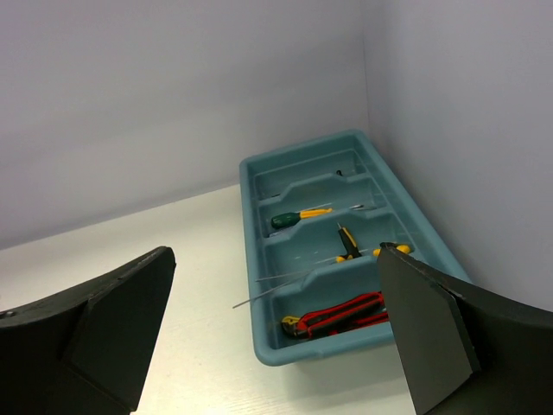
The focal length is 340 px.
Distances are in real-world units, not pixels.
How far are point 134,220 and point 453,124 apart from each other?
762mm

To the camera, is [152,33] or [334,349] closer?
[334,349]

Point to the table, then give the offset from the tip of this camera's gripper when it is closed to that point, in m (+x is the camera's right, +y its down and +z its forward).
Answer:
(203, 268), offset (-0.144, 0.108, 0.554)

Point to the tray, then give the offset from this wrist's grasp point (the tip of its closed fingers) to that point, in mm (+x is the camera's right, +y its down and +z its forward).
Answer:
(322, 347), offset (61, 153, 270)

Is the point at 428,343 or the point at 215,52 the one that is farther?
the point at 215,52

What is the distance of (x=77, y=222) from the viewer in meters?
0.946

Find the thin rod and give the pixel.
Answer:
[246, 301]

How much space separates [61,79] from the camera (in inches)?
28.40

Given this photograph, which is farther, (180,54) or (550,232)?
(180,54)

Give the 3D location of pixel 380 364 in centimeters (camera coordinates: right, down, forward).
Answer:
(15.1, 22.3, 47.7)

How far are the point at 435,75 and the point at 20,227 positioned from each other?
1.068m

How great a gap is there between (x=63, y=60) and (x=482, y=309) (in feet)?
2.809

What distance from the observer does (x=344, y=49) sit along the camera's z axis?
29.95 inches

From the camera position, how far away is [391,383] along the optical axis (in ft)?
1.491

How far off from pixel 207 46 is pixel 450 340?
0.761 metres

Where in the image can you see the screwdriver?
(298, 215)

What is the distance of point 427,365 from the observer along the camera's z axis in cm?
10.0

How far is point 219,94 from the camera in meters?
0.786

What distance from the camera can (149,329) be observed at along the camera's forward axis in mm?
123

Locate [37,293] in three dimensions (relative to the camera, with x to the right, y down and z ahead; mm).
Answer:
(-535, 198, 764)

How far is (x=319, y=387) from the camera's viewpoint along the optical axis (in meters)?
0.473
